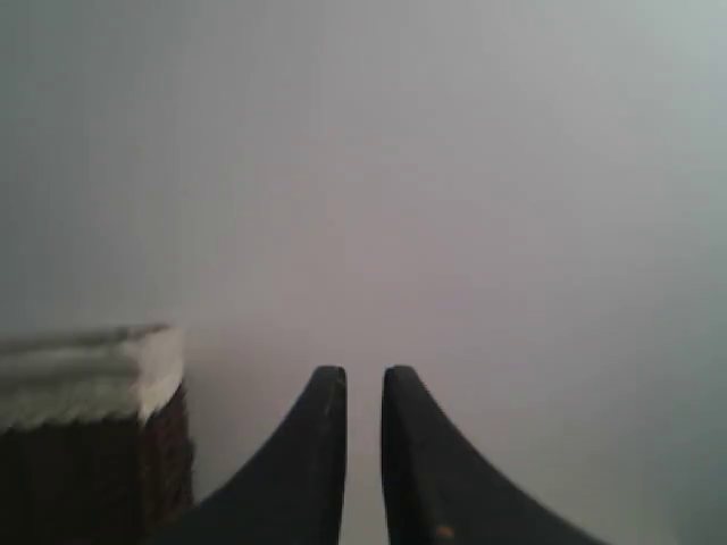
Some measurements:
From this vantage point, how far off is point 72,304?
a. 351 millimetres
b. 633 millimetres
b. 633 millimetres
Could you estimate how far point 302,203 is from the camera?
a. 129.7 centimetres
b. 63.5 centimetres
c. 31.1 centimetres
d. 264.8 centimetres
b. 63.5 centimetres
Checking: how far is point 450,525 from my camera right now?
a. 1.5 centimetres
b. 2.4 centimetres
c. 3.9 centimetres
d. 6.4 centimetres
d. 6.4 centimetres
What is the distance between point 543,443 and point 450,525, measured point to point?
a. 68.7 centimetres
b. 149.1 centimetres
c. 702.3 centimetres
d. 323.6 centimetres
a. 68.7 centimetres
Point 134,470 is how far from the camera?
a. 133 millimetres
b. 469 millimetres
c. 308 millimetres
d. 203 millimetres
b. 469 millimetres
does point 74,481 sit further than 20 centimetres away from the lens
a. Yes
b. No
a. Yes
